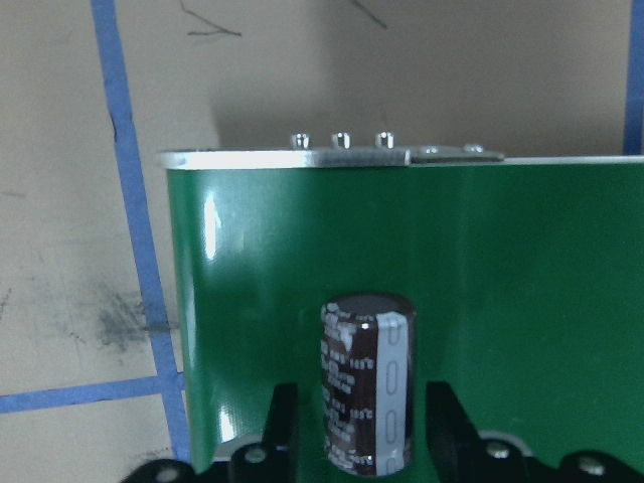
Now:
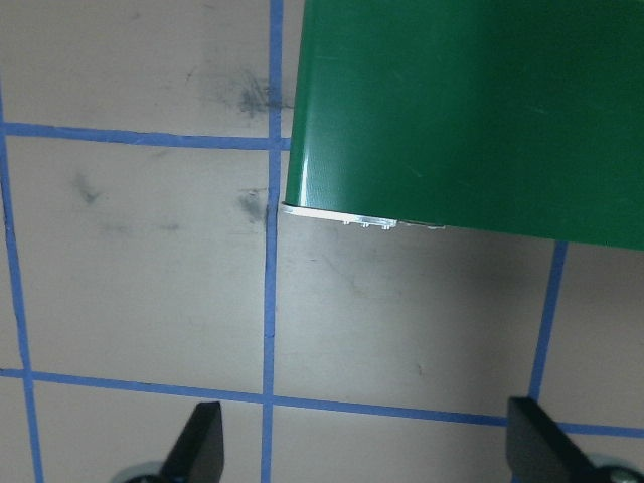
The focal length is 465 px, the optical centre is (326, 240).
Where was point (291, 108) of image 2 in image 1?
[186, 328]
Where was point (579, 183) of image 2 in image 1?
out of view
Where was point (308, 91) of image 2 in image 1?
[206, 375]
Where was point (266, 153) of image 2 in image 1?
[158, 398]
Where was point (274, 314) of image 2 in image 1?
out of view
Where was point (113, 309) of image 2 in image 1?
out of view
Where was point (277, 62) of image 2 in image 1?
[149, 265]
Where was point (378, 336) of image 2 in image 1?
out of view
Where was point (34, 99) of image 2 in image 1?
out of view
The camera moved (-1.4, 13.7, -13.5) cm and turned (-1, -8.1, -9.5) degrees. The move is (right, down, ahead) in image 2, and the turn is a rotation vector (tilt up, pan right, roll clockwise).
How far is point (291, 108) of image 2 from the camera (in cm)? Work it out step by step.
In image 1: (186, 328)
Lens distortion: small
Without the rotation = (186, 328) rotated by (1, 8.1, 9.5) degrees = (244, 299)
Disparity in y = 299 − 108 = 191 px
Pixels from centre = 299 − 240 = 59 px
Depth = (focal length × move down − pixels from centre × move ahead) ÷ disparity = (465 × 13.7 − 59 × (-13.5)) ÷ 191 = (6370.5 − (-796.5)) ÷ 191 = 7167 ÷ 191 = 37.5 cm
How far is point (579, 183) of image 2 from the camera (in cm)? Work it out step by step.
In image 1: out of view, so can't triangulate
Depth by eye ≈ 30.4 cm
